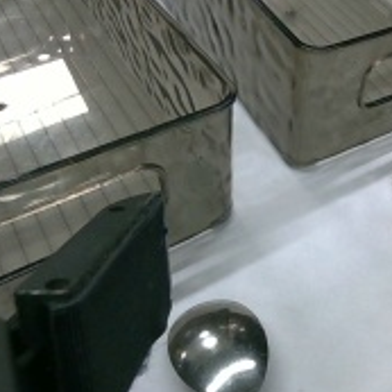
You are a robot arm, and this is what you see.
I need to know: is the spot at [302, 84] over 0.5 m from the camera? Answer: No
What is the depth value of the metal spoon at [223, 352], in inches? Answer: 7.3 in
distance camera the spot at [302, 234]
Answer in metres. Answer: 0.231 m
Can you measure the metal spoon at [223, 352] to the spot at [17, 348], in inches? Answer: 4.9 in
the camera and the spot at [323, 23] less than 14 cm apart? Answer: No
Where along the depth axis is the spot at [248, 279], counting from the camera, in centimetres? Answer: 21.8 cm
